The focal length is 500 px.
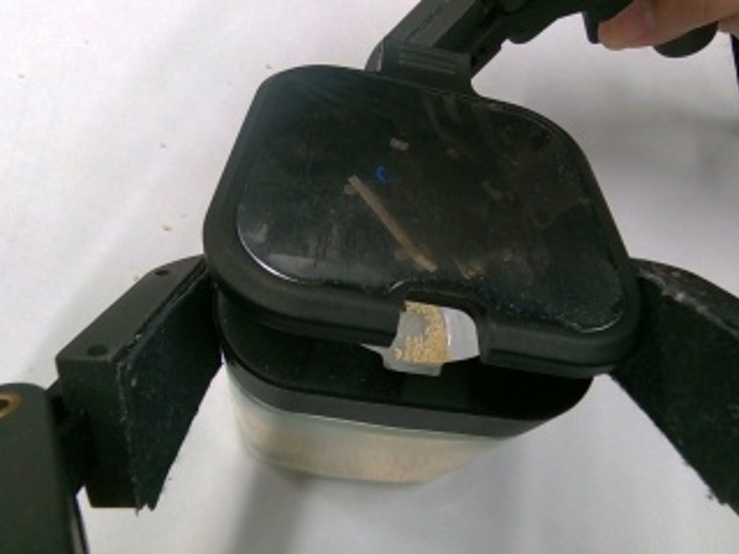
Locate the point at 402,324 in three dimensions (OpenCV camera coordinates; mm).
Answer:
(5, 7, 75)

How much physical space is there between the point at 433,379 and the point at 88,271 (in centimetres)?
14.5

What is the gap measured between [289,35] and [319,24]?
0.020m

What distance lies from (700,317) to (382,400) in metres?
0.049

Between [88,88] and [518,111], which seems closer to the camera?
[518,111]

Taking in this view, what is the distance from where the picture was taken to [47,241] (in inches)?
6.92

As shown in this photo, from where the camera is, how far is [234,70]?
236mm

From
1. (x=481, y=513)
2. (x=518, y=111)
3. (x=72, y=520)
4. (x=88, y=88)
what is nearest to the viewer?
(x=72, y=520)

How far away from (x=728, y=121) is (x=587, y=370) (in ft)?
0.953

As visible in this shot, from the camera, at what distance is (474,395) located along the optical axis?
0.079 meters

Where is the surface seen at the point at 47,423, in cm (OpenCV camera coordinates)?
(-3.9, 1.8, 6.0)

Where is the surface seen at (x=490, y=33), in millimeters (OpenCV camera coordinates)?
(36, -72, 147)

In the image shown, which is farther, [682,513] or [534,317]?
[682,513]

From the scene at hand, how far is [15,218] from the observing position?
178 millimetres

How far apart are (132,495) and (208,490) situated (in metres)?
0.084

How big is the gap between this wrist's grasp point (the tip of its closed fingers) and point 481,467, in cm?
8.5

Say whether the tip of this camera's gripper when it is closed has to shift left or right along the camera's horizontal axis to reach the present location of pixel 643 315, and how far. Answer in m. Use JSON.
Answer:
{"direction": "right", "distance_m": 0.038}

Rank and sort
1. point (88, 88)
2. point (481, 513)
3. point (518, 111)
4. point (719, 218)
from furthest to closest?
1. point (719, 218)
2. point (88, 88)
3. point (481, 513)
4. point (518, 111)

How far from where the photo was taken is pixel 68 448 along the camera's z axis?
6.3 centimetres

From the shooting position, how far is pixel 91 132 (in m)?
0.203

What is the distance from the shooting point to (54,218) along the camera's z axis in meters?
0.181

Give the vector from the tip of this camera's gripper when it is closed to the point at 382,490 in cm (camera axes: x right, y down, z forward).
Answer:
(-0.4, 6.4, 4.3)

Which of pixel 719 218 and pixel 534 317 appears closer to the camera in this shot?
pixel 534 317

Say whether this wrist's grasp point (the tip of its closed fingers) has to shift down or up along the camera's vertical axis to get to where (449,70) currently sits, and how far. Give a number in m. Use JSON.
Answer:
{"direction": "up", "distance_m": 0.050}

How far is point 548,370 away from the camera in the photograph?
0.074 meters

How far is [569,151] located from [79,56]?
0.224 m

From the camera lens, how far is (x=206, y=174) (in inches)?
8.00
